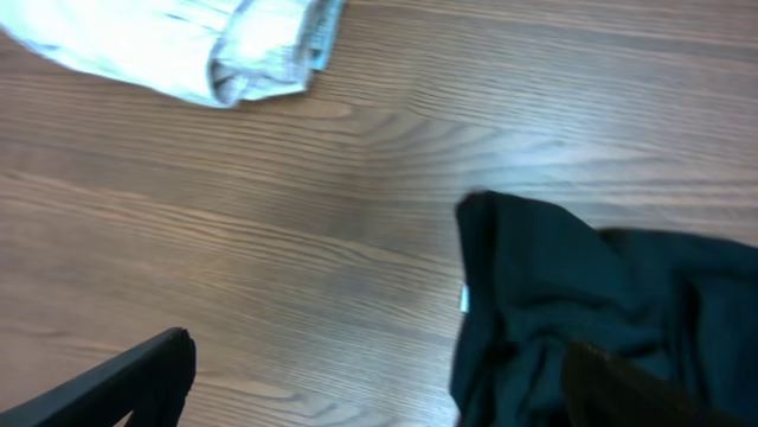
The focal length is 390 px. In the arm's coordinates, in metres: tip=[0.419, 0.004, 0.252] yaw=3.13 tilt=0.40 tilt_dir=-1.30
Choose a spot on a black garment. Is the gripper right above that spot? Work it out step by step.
Black garment: at (643, 292)
Going straight down, the gripper lands at: (413, 231)
Offset right in the picture: about 0.184 m
Offset up in the picture: about -0.041 m
Picture right, in the arm's axes = (cos(yaw), sin(yaw)) = (cos(3.13), sin(3.13)) = (-1.000, 0.012)
Picture up, in the arm's axes = (-sin(yaw), cos(yaw)) = (-0.012, -1.000)
Move = offset right * picture right + offset up * picture up = 0.184 * (-1.000, 0.012) + (-0.041) * (-0.012, -1.000) = (-0.184, 0.043) m
New position = tip + move = (0.419, 0.004) + (-0.184, 0.043) = (0.235, 0.047) m
Length of the move = sqrt((-0.184)^2 + 0.043^2) = 0.189 m
Lined up (within 0.02 m)? 0.189 >= 0.02, so no
